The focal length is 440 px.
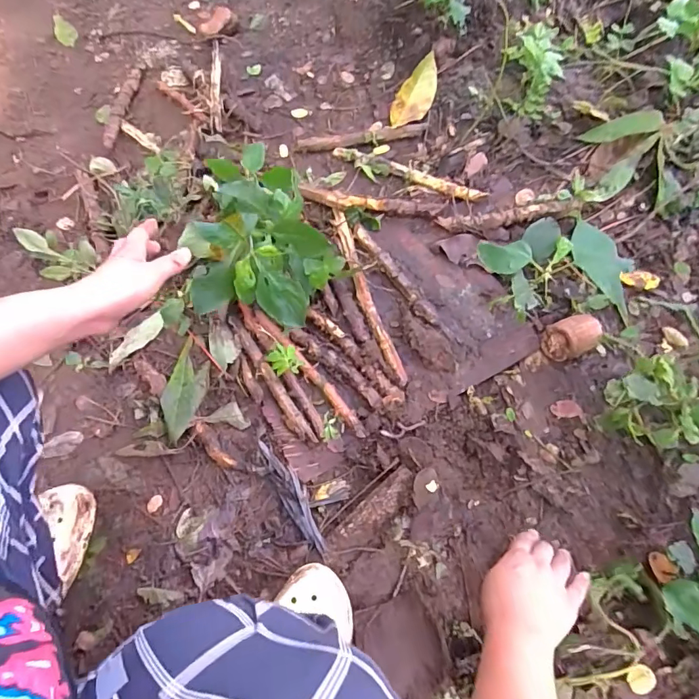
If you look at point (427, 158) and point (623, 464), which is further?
point (427, 158)

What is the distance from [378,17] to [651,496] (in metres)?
0.965

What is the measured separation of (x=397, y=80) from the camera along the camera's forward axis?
2.723 feet

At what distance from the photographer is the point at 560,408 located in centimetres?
64.1

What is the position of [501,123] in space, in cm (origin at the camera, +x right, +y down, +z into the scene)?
(24.7, -36.8, 72.1)

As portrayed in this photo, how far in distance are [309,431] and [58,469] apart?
386 mm

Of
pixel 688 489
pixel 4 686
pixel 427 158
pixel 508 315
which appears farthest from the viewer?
pixel 427 158

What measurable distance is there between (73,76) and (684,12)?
3.889ft

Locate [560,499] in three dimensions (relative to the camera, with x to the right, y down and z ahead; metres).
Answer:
(0.278, 0.197, 0.583)

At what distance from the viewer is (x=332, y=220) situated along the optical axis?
744 mm

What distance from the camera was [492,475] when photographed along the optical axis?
63.4cm

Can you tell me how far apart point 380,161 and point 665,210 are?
45.9 centimetres

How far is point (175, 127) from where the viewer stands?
90.5cm

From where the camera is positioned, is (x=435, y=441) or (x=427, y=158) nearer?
(x=435, y=441)

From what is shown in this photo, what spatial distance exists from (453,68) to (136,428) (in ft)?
2.665

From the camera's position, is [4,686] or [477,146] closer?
[4,686]

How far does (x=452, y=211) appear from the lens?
0.738m

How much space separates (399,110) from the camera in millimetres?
797

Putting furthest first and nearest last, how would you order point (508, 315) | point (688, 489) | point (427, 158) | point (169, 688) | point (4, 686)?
1. point (427, 158)
2. point (508, 315)
3. point (688, 489)
4. point (169, 688)
5. point (4, 686)

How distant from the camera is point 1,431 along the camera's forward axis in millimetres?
389

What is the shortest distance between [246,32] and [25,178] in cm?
55.1

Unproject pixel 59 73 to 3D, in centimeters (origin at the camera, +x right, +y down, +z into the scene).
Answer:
(-67.3, -64.0, 102.9)

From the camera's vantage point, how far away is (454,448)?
649 mm
